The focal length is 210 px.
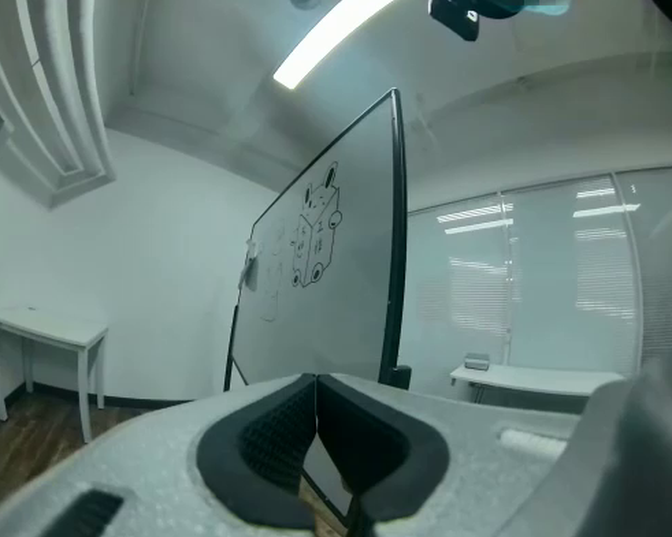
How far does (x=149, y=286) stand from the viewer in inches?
53.70

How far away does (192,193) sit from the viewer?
1674mm

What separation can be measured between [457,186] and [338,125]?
5.244 feet

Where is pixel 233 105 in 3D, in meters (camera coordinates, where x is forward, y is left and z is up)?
(1.921, 1.171, 1.964)

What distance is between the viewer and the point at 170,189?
1528mm

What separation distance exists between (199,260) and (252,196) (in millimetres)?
939

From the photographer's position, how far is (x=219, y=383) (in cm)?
169.3

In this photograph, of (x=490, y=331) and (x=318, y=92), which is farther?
(x=318, y=92)

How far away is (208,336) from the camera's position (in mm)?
1679

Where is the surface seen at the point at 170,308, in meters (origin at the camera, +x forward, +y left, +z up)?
(1.471, 1.448, -0.346)

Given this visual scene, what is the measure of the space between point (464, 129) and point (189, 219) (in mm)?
3079

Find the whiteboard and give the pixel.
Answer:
[316, 258]

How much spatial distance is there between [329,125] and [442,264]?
2141 millimetres

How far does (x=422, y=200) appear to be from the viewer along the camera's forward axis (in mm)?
2218

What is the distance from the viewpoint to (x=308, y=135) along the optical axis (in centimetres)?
255.8

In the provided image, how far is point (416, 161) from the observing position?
2.349 m

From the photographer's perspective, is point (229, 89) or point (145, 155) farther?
point (229, 89)
